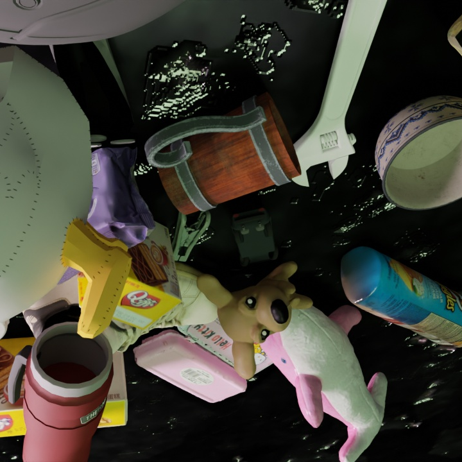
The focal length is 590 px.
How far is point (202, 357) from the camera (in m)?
0.806
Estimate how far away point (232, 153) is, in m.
0.477
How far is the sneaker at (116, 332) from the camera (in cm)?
66.7
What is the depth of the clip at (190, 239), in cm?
64.4
